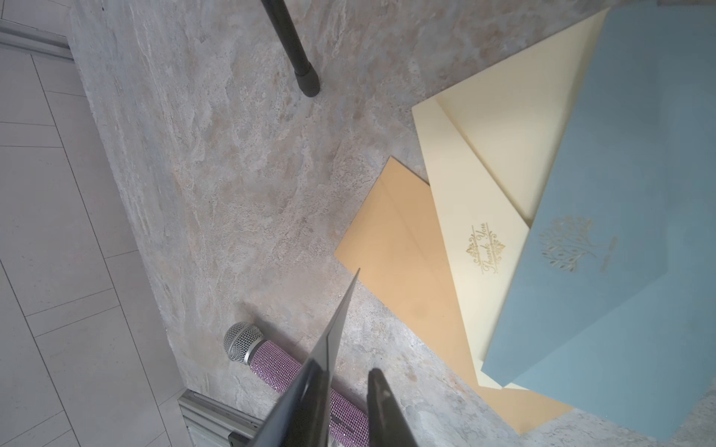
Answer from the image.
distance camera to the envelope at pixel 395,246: 23 cm
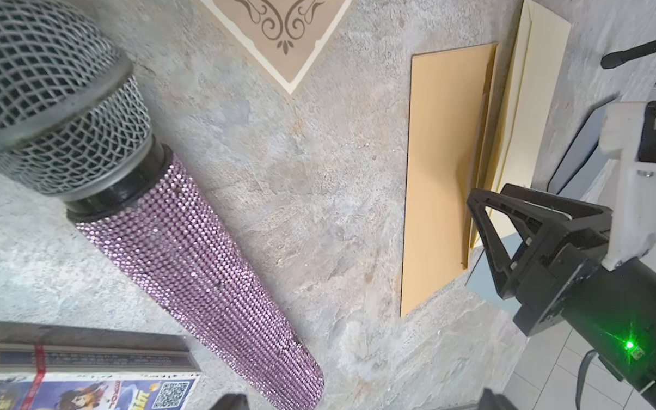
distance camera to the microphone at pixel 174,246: 14 cm
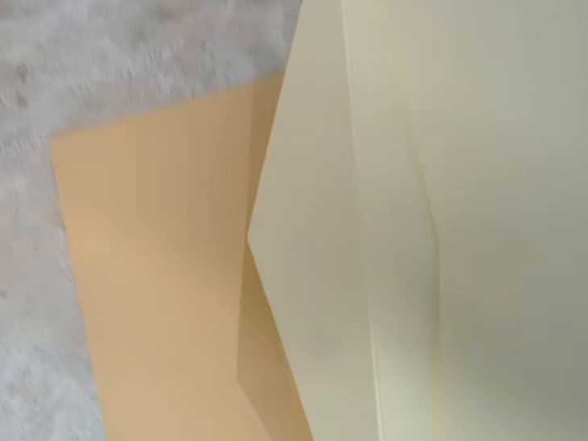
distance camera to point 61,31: 24 cm
